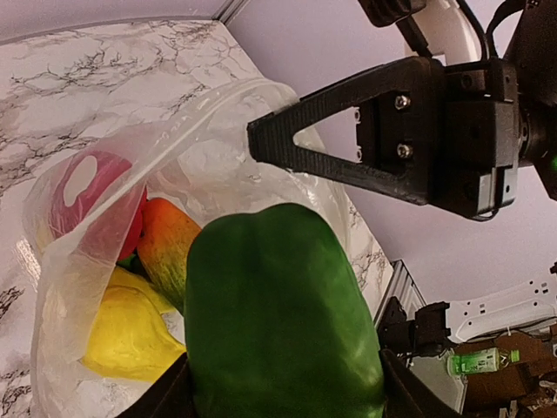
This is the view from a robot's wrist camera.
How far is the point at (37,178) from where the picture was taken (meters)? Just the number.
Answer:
0.236
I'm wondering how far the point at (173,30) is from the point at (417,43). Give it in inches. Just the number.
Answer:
19.8
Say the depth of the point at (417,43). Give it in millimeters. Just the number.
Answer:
120
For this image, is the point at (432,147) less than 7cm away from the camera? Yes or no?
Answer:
no
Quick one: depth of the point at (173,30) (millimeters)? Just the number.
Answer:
451
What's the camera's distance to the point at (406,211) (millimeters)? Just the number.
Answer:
607
